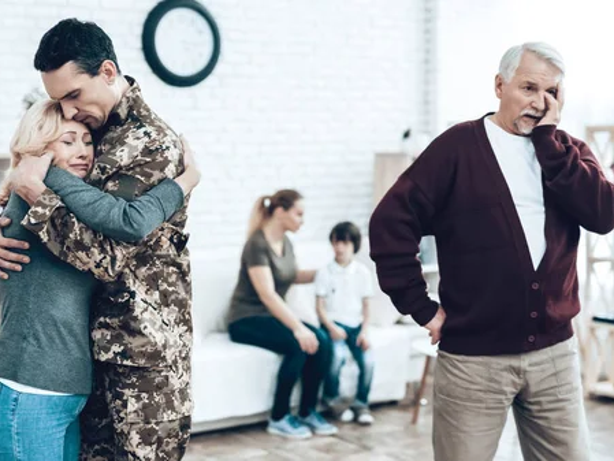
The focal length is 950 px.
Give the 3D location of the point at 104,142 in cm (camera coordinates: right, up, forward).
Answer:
(-44, 19, 203)

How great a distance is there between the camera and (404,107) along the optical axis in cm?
632

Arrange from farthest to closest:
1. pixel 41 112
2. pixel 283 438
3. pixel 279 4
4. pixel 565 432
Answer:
1. pixel 279 4
2. pixel 283 438
3. pixel 565 432
4. pixel 41 112

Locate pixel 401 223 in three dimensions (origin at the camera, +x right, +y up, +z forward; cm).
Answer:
(24, 2, 241)

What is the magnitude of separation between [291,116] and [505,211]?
3606 millimetres

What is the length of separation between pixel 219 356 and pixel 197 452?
0.48 metres

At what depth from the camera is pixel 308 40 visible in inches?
232

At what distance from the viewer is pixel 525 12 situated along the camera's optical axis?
6.18m

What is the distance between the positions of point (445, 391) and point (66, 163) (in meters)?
1.11

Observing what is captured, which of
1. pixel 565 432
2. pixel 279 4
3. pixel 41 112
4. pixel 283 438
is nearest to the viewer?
pixel 41 112

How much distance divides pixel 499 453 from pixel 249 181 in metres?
2.20

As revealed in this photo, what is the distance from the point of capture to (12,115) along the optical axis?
482 centimetres

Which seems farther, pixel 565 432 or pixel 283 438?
pixel 283 438

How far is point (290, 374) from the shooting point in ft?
15.6

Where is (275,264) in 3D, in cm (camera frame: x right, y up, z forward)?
(-16, -18, 488)

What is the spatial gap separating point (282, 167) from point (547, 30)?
1.89 m

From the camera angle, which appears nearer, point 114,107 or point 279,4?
point 114,107

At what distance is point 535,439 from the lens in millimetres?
2417

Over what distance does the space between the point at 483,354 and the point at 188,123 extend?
3.37 m

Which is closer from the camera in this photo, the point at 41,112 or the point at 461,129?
the point at 41,112

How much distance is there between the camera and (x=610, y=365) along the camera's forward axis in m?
5.71

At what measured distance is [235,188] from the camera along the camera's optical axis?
5.64 meters

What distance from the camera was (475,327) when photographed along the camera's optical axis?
2373 millimetres
